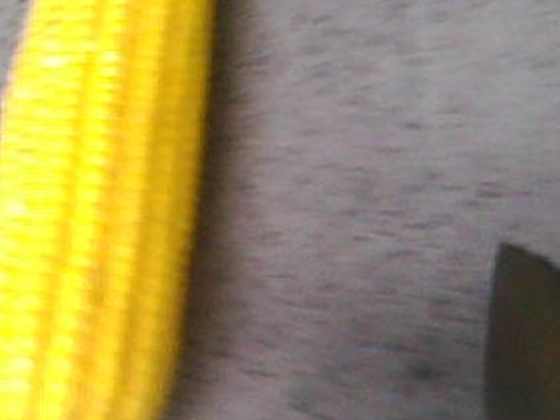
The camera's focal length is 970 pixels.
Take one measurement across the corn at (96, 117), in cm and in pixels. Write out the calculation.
Real span ≈ 5.0 cm
Edge pixels: (2, 106), (203, 131)
Span in pixels = √((203 − 2)² + (131 − 106)²) = 203 px
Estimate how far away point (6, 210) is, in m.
0.22
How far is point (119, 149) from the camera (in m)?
0.23
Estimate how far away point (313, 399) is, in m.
0.24
